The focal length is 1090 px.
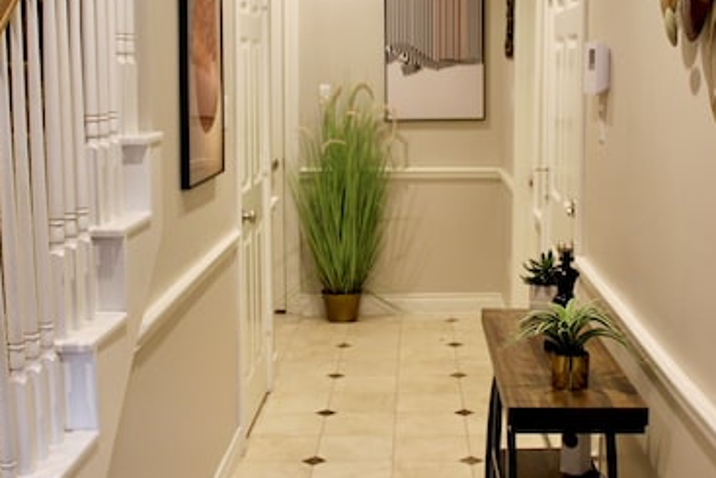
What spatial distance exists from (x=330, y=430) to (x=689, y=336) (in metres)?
2.75

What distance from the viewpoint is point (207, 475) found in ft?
12.4

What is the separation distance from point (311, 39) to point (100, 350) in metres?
4.73

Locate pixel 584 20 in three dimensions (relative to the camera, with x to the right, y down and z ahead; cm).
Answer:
(73, -71, 351)

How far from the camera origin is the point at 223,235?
13.2 feet

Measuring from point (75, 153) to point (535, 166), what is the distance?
3.25m

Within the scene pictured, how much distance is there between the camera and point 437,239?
6.93 m

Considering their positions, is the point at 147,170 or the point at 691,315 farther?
the point at 147,170

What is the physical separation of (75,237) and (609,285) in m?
1.58

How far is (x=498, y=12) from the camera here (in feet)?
21.8

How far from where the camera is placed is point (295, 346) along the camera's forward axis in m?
6.17

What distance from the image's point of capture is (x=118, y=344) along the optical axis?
2.36 metres

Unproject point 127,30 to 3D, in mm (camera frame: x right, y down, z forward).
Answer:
(-534, -487, 2608)

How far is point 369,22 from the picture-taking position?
669 cm

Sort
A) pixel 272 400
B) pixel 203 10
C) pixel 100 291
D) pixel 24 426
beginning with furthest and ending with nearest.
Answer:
pixel 272 400
pixel 203 10
pixel 100 291
pixel 24 426

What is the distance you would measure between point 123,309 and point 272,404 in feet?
9.20

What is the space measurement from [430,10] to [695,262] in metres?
4.72

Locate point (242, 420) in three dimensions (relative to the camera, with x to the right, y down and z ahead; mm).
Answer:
(-456, 724, 4412)

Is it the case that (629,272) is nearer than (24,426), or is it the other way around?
(24,426)

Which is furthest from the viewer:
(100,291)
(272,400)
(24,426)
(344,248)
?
(344,248)

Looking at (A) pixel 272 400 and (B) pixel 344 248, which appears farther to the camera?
(B) pixel 344 248

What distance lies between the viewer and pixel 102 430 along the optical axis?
2.23 metres

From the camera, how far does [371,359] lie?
5856 millimetres
